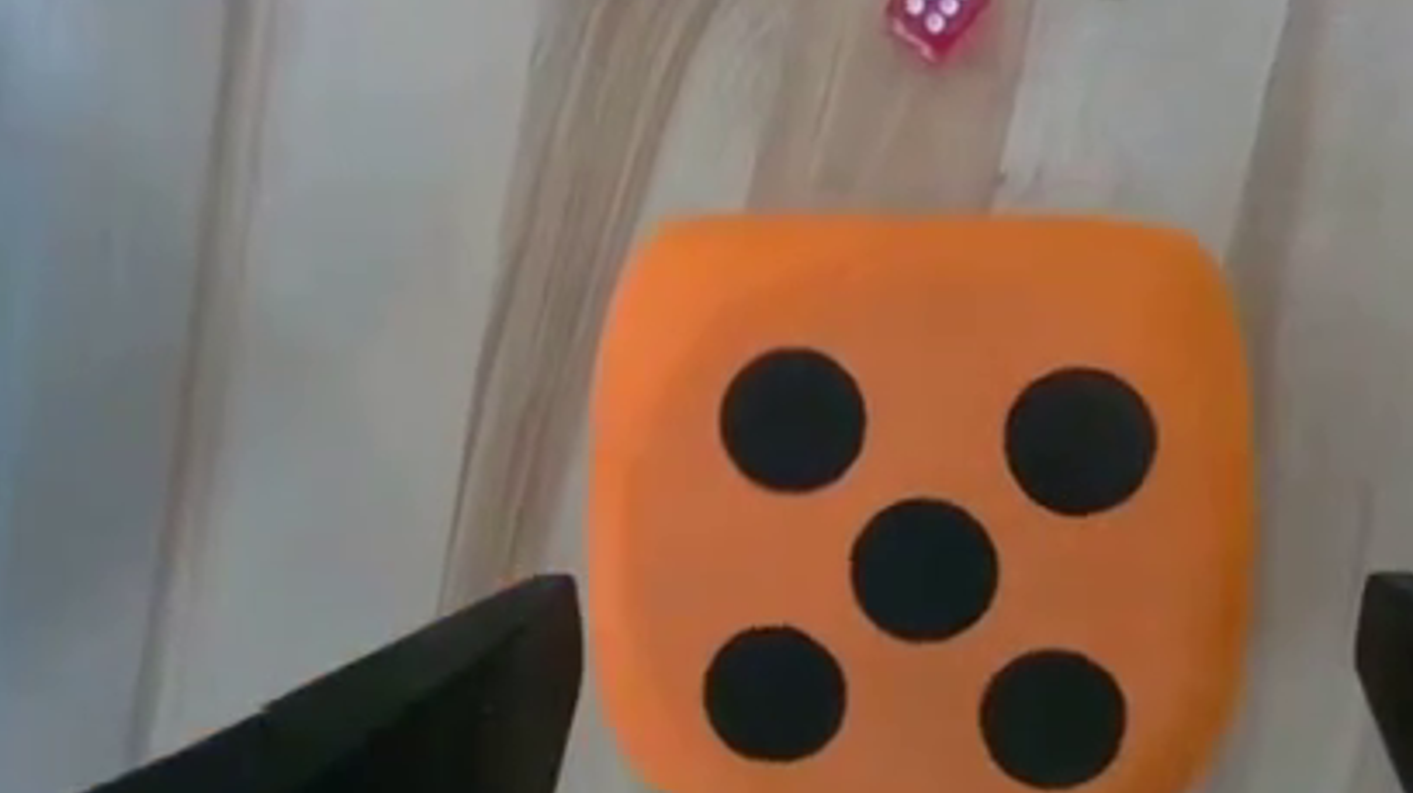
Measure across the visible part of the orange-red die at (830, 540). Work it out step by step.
True span ≈ 7.7 cm
Opposite edges: (590, 540), (1251, 540)
Span in pixels = 1251 − 590 = 661 px
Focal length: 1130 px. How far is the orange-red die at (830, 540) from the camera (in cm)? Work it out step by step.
Distance = focal length × true span ÷ span in pixels = 1130 × 7.7 ÷ 661 = 13.2 cm
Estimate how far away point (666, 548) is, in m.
0.13
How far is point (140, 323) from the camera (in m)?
0.21
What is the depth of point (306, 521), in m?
0.21
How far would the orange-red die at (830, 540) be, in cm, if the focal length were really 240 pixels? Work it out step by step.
Distance = focal length × true span ÷ span in pixels = 240 × 7.7 ÷ 661 = 2.8 cm
